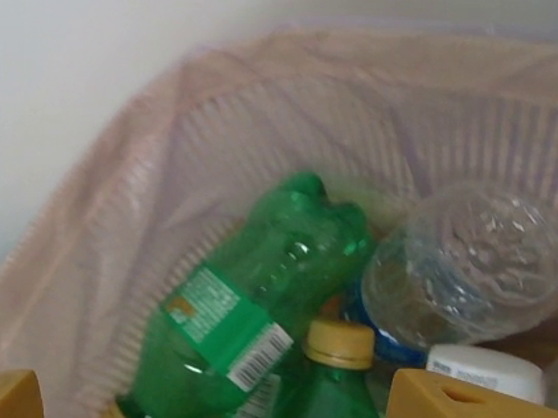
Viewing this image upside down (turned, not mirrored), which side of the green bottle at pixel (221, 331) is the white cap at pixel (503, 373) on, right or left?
left
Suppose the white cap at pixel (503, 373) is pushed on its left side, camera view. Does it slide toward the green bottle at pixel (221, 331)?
no
